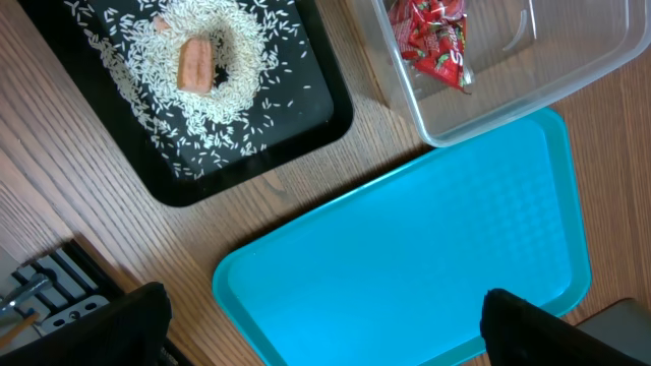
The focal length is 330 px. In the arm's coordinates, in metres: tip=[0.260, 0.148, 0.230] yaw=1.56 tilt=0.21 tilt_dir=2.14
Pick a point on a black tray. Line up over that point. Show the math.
Black tray: at (301, 133)
Where the gripper would land: (283, 137)
Error right in the image ≈ 0.017 m
Error up in the image ≈ 0.002 m
Image right, in the arm's axes = (cos(yaw), sin(yaw)) = (cos(1.56), sin(1.56)) = (0.011, 1.000)
Image up, in the arm's axes = (-sin(yaw), cos(yaw)) = (-1.000, 0.011)
Move = error right * image right + error up * image up = 0.017 * (0.011, 1.000) + 0.002 * (-1.000, 0.011) = (-0.002, 0.017) m
Goal = tip + move = (0.260, 0.148) + (-0.002, 0.017) = (0.258, 0.165) m
Length of the move = sqrt((-0.002)^2 + 0.017^2) = 0.017 m
Lined up to begin with (within 0.02 m)? 0.017 < 0.02, so yes
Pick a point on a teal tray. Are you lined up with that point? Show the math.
Teal tray: at (353, 290)
Where the gripper would land: (283, 137)
Error right in the image ≈ 0.075 m
Error up in the image ≈ -0.185 m
Image right, in the arm's axes = (cos(yaw), sin(yaw)) = (cos(1.56), sin(1.56)) = (0.011, 1.000)
Image up, in the arm's axes = (-sin(yaw), cos(yaw)) = (-1.000, 0.011)
Move = error right * image right + error up * image up = 0.075 * (0.011, 1.000) + (-0.185) * (-1.000, 0.011) = (0.186, 0.073) m
Goal = tip + move = (0.260, 0.148) + (0.186, 0.073) = (0.446, 0.221) m
Length of the move = sqrt(0.186^2 + 0.073^2) = 0.200 m
Lined up (within 0.02 m)? 0.200 >= 0.02, so no
